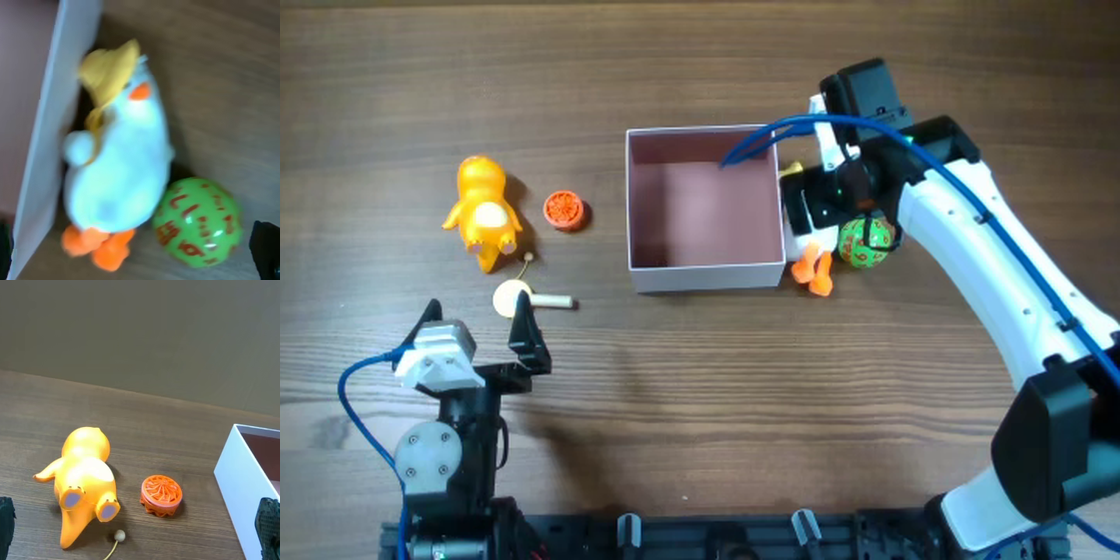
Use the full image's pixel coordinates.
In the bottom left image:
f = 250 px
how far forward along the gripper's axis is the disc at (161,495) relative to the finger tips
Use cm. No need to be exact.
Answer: Something like 16 centimetres.
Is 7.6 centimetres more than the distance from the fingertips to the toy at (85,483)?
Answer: No
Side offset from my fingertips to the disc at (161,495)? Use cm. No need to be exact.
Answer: It's 3 centimetres to the right.
